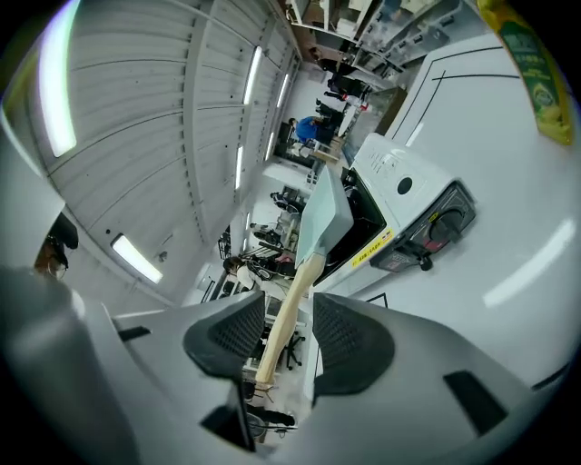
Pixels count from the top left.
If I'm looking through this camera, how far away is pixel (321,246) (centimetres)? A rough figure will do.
Roughly 20 centimetres.
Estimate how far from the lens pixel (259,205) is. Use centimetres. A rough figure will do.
The depth is 564 centimetres.
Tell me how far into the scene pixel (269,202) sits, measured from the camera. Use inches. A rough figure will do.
Depth: 220 inches.
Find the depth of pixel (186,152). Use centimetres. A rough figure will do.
Somewhere near 183 centimetres.
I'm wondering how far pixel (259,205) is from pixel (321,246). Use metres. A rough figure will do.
Roughly 5.69 metres in a straight line.
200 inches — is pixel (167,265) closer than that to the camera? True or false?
True
